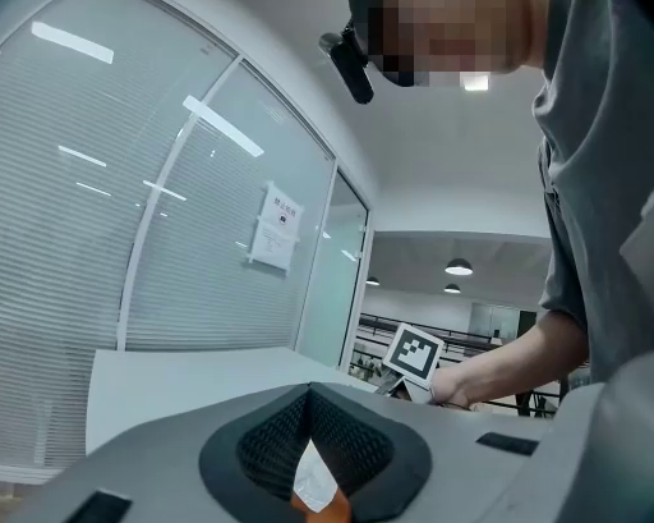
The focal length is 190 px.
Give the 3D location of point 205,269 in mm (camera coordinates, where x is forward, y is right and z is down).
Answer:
(793, -563, 26)

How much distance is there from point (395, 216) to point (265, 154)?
179.1 cm

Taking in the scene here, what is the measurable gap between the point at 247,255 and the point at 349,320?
1.500m

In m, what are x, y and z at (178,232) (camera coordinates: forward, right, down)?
(0.689, -0.628, -0.141)

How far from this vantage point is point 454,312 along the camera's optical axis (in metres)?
4.881

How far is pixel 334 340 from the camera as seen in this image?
6.221ft

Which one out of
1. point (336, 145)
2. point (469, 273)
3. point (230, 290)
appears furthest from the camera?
point (469, 273)

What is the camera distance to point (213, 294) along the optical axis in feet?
2.722

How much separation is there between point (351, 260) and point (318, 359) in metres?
1.102

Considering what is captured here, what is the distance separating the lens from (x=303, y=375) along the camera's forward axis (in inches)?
30.68

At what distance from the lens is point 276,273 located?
3.827 ft

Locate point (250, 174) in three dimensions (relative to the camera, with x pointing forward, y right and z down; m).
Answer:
(0.981, -0.409, -0.488)

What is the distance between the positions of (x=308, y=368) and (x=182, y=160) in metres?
1.155

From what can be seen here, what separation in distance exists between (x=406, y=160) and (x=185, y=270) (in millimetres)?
2915

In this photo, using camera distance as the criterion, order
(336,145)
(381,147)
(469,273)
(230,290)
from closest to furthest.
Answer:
1. (230,290)
2. (336,145)
3. (381,147)
4. (469,273)

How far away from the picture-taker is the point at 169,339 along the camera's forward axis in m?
0.634

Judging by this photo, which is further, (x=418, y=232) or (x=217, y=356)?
(x=418, y=232)

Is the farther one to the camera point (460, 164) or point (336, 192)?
point (460, 164)

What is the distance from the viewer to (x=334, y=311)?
1.867 metres

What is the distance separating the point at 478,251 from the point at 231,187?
5711 mm

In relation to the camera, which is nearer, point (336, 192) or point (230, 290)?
point (230, 290)

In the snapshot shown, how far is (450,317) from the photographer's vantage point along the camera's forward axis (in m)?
4.870

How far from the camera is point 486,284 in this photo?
15.367 feet
